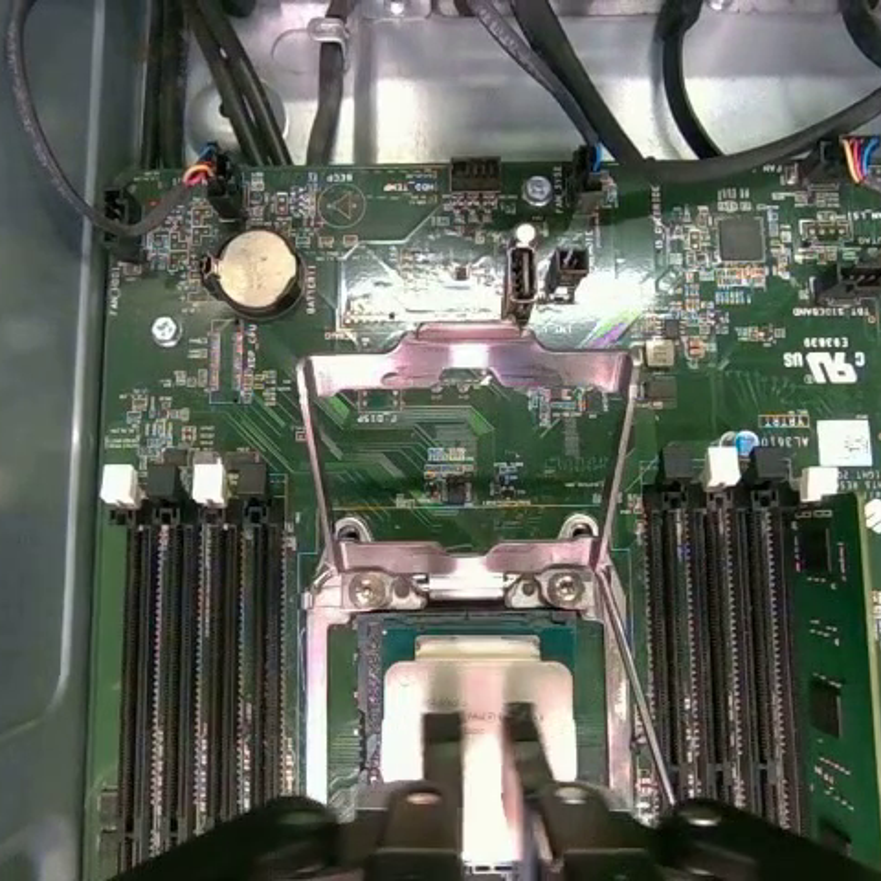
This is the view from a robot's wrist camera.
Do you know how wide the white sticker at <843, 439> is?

Around 13mm

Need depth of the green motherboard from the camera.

Around 183mm

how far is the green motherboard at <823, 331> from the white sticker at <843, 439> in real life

Around 28mm

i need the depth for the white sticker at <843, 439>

Around 179mm

